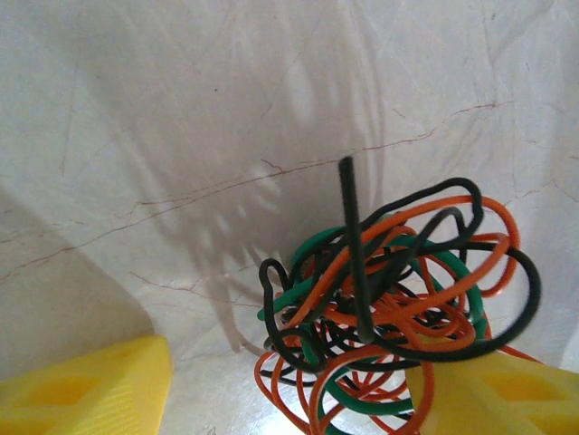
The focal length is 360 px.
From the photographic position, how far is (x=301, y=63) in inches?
3.48

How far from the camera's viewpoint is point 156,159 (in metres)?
0.078

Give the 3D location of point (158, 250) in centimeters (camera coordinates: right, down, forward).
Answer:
(-3.0, 0.8, 8.5)

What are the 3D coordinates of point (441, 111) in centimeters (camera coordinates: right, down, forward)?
(5.4, -3.7, 12.2)

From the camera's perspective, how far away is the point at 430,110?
0.118m

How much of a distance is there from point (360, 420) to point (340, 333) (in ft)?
0.314

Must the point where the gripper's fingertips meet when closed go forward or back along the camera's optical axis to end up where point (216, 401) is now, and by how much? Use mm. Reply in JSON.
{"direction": "forward", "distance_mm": 18}

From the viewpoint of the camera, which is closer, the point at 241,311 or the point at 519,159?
the point at 241,311

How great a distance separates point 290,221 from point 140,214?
0.041 metres

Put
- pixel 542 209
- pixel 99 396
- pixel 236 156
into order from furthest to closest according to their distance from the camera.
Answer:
1. pixel 542 209
2. pixel 236 156
3. pixel 99 396

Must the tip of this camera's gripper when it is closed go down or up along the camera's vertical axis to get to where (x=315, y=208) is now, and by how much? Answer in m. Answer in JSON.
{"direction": "up", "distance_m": 0.038}

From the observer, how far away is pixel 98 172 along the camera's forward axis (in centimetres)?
7.2

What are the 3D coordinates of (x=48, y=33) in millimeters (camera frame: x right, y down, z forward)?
(-41, -32, 61)

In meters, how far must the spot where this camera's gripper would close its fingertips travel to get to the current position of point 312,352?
0.009

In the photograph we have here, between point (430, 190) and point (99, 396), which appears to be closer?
point (99, 396)

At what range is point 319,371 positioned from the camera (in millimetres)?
81

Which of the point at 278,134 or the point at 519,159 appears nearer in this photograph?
the point at 278,134

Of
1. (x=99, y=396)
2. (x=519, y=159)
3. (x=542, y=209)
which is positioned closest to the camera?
(x=99, y=396)

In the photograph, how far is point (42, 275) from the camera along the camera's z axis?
73mm

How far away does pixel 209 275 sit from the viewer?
94mm

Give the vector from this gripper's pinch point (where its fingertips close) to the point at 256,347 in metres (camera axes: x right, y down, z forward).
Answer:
(-0.010, 0.006, 0.019)

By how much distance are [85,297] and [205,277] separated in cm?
2.8

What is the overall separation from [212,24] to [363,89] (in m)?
0.046

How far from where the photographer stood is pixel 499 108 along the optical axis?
0.457ft

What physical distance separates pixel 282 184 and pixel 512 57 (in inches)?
4.20

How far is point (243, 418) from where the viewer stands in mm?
120

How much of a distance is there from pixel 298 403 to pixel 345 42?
12.2 centimetres
